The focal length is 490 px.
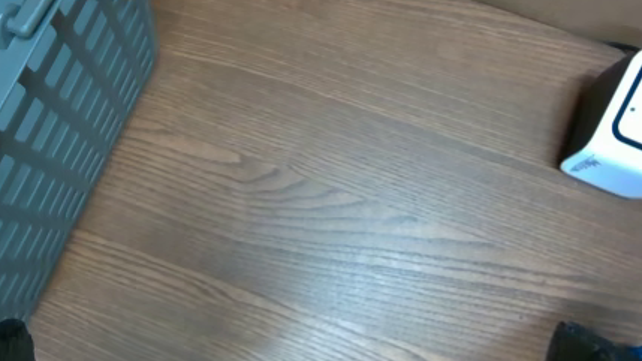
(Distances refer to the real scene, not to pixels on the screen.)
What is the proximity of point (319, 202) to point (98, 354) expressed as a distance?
0.252m

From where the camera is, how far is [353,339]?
1.521 ft

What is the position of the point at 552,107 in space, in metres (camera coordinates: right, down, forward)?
(0.246, -0.078, 0.535)

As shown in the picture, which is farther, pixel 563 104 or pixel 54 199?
pixel 563 104

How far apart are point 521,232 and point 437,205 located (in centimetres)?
8.9

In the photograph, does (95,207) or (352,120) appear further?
(352,120)

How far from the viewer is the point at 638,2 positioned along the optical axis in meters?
0.491

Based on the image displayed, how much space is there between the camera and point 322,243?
0.478m

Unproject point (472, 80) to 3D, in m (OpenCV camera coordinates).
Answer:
(0.160, -0.107, 0.531)

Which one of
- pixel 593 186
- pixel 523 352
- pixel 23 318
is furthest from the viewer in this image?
pixel 593 186

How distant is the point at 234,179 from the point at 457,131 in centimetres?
23.6

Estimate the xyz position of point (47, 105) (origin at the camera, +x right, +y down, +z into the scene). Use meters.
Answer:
(-0.163, -0.044, 0.276)

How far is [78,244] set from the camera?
44.9 centimetres

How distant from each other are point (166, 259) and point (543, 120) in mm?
414

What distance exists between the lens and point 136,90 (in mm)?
442

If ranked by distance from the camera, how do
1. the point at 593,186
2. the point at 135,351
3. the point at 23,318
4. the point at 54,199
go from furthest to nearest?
1. the point at 593,186
2. the point at 135,351
3. the point at 23,318
4. the point at 54,199

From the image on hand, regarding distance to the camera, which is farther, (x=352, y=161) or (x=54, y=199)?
(x=352, y=161)

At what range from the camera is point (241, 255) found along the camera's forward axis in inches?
18.35

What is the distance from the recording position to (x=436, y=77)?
526 millimetres

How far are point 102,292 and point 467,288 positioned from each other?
13.82 inches

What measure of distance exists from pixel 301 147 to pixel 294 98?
0.175 feet

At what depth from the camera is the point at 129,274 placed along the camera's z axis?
449 mm

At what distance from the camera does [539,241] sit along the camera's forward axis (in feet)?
1.656
